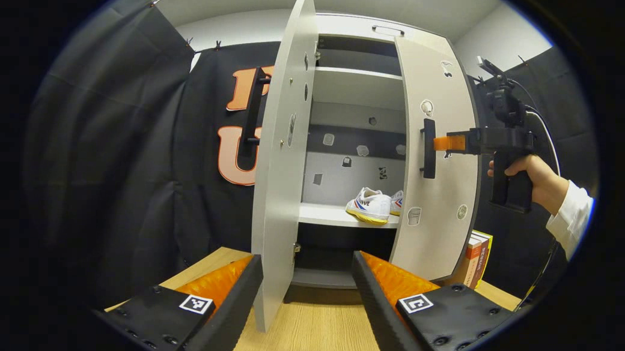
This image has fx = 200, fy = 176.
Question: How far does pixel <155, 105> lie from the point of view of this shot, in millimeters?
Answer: 627 mm.

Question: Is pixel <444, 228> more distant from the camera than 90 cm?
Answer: No

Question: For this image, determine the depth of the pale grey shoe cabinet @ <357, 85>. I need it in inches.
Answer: Depth: 23.3 in.

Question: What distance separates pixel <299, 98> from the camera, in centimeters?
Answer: About 32.1 cm.

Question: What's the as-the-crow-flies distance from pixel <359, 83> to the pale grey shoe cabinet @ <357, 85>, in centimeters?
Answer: I get 1.8 cm.

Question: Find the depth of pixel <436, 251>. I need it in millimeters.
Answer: Estimated at 417 mm.

